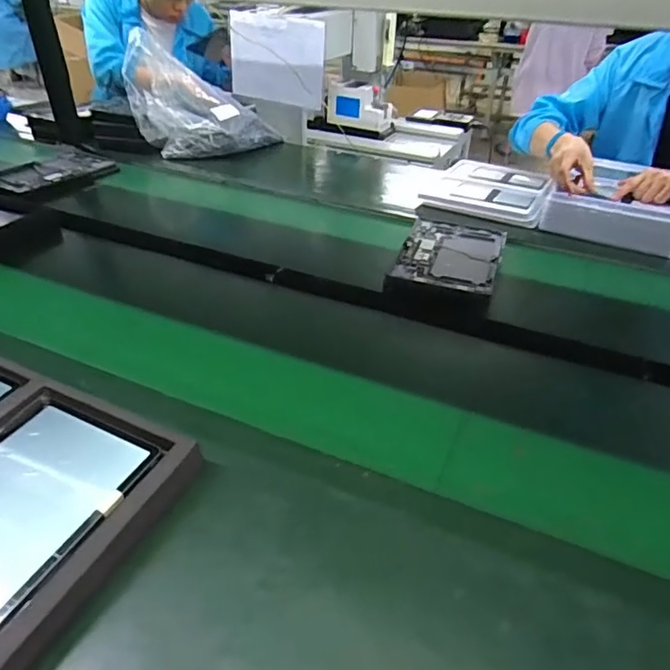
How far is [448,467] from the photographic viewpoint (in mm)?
568

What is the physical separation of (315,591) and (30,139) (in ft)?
5.26

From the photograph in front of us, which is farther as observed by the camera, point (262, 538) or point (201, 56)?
point (201, 56)

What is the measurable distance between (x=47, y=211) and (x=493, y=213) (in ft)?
2.94

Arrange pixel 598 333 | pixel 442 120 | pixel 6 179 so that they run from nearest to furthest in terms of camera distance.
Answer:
pixel 598 333
pixel 6 179
pixel 442 120

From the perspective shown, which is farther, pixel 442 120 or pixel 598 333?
pixel 442 120

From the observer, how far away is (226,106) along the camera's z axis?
4.373 ft

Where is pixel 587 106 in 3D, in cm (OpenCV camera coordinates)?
(60.1, -54.5, 124.1)

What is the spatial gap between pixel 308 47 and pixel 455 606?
135.4 centimetres

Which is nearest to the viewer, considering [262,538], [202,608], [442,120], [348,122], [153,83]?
[202,608]

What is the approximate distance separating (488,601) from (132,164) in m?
1.31

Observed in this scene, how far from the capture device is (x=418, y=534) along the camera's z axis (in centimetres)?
49.0

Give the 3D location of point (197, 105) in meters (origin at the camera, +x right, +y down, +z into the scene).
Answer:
(-0.371, -0.617, 1.401)

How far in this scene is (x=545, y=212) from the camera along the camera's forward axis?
3.446ft

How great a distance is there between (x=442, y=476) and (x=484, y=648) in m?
0.17

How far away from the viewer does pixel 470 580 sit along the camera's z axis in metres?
0.46

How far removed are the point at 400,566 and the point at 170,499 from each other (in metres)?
0.23

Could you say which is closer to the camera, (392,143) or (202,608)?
(202,608)

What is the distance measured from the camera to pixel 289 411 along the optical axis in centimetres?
70.7

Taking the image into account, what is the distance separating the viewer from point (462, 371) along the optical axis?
3.001 ft

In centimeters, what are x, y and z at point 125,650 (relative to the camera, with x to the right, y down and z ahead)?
(-16.8, 25.4, 41.8)

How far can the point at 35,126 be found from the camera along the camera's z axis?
4.933 ft

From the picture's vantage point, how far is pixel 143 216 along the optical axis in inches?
58.29
